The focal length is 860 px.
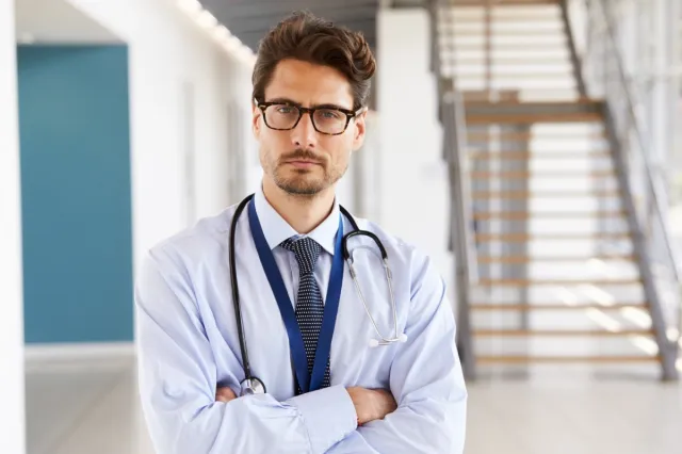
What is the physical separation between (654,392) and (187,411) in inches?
214

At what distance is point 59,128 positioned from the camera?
7.43 m

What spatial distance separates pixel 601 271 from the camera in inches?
583

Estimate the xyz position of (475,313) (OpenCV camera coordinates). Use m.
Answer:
(1.70, 1.09, 10.83)

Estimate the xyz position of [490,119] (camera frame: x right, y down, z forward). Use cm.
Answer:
(148, -106, 851)

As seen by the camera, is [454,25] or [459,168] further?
[454,25]

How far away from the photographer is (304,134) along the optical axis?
181cm

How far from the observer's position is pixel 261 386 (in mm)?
1840

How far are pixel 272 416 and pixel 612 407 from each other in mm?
4711

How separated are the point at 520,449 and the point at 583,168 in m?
7.36

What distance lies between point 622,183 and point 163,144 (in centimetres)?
455

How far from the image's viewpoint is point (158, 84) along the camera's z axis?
8.73 meters

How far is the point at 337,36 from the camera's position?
6.07ft

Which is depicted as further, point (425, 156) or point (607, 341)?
point (425, 156)

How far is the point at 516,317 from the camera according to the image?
33.3 ft

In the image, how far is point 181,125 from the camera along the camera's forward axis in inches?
393

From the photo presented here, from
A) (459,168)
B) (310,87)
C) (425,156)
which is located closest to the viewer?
(310,87)

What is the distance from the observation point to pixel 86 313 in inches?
299

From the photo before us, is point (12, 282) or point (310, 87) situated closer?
point (310, 87)

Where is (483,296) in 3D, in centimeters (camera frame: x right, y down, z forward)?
(207, 101, 1248)

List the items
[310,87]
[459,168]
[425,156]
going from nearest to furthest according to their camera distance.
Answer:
[310,87]
[459,168]
[425,156]

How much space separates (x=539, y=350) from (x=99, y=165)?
4.49 meters

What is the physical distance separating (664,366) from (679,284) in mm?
664
